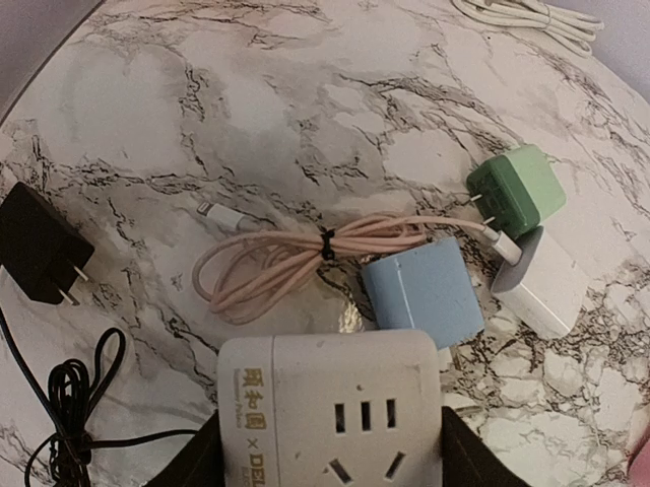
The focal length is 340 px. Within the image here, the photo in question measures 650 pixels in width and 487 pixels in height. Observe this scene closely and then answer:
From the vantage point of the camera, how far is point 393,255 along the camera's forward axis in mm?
132

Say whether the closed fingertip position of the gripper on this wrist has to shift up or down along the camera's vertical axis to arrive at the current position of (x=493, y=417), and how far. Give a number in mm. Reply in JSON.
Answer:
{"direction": "down", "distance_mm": 32}

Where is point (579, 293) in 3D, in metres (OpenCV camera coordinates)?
(0.127, 0.022, 0.143)

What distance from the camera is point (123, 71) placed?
0.16 meters

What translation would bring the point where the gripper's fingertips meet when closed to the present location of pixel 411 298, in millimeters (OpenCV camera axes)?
(30, -34, 36)

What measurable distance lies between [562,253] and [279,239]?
0.14 m

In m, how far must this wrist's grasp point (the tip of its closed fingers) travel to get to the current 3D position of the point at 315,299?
0.07

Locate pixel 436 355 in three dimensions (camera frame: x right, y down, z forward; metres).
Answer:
(0.027, 0.027, 0.084)

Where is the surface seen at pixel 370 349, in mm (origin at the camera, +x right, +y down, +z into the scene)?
(10, 25, 83)

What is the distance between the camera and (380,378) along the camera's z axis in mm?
80

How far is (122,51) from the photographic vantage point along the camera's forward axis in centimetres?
16.7

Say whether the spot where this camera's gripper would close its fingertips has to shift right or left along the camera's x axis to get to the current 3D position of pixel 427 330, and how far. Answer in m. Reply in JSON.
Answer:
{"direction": "right", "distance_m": 0.036}

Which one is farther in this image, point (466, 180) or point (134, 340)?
point (466, 180)

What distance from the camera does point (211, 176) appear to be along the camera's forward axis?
0.16 meters

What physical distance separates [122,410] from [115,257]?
7.1cm

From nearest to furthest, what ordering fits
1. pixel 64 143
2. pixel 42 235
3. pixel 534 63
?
pixel 42 235
pixel 64 143
pixel 534 63

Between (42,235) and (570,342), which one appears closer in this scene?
(42,235)

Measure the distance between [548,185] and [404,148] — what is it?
8.2 cm

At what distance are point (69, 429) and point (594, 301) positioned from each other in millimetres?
287

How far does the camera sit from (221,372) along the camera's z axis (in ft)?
0.26

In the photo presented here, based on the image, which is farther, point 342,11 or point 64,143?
point 342,11

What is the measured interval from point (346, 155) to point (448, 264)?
0.07m

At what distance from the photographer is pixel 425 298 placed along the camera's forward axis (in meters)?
0.13

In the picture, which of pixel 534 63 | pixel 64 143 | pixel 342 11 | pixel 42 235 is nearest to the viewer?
pixel 42 235

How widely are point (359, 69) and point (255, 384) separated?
0.18 metres

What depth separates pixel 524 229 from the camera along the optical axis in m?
0.15

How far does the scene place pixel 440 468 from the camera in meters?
0.07
